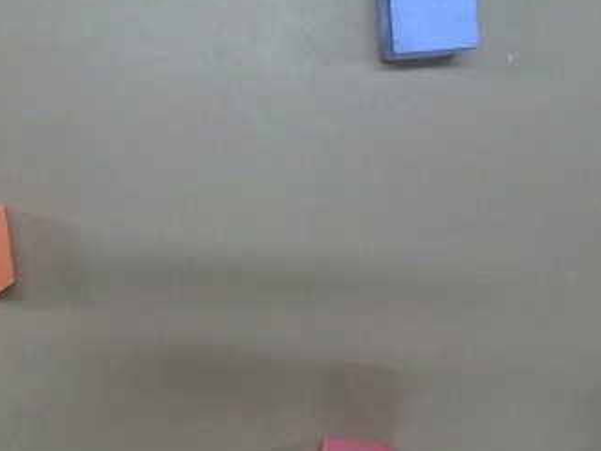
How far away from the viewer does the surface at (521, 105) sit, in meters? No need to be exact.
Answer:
0.56 m
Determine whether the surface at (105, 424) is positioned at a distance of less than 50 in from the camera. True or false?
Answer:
True
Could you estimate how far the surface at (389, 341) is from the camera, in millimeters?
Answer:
581 mm
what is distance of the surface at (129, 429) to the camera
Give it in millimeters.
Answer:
583 mm
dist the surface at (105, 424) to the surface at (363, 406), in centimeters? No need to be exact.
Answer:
21 cm
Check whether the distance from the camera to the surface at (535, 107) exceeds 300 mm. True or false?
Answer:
True
